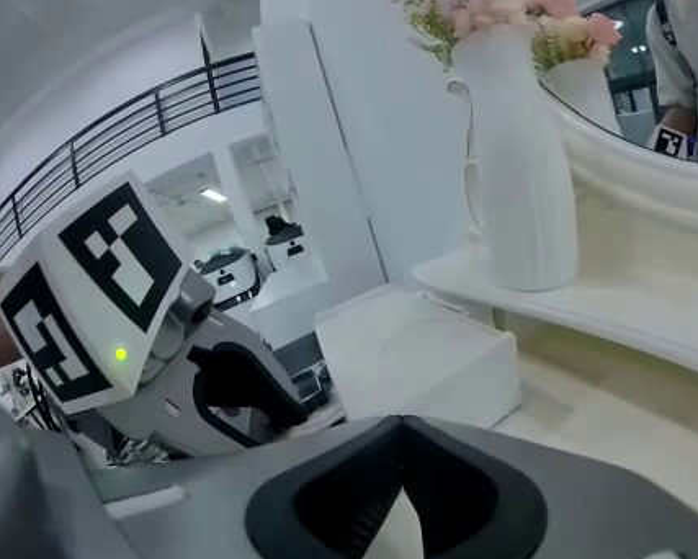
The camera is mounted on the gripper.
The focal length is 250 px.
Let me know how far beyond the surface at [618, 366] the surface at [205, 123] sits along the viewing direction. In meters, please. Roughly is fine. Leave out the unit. 2.66
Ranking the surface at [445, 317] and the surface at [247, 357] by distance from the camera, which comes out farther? surface at [445, 317]
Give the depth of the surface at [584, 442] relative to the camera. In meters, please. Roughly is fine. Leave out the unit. 0.11
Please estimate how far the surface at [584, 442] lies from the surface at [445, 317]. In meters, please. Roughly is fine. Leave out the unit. 0.17
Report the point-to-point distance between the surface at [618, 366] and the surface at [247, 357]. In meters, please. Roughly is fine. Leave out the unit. 0.34
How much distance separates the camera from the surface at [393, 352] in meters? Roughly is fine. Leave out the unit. 0.22
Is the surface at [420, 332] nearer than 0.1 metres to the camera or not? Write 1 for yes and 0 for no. 0
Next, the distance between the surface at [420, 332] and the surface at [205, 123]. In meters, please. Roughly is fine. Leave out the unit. 3.83
